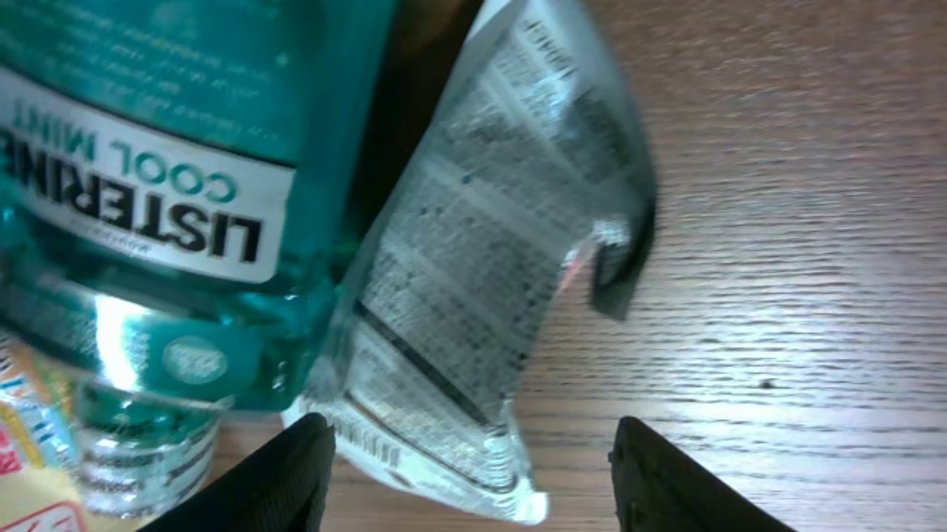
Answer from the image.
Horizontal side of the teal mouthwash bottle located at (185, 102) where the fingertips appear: right
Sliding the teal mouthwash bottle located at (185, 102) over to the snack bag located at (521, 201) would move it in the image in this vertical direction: down.
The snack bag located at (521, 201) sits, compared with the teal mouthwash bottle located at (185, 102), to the right in the photo.
